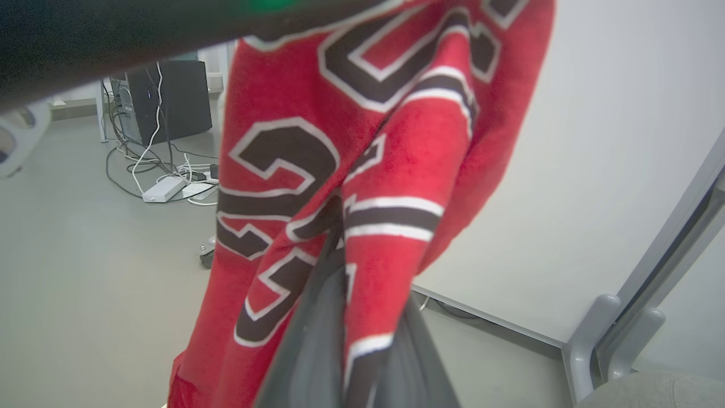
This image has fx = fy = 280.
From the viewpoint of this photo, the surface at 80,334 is 582 millimetres away.
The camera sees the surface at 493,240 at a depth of 595 millimetres.
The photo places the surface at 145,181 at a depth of 1231 millimetres.
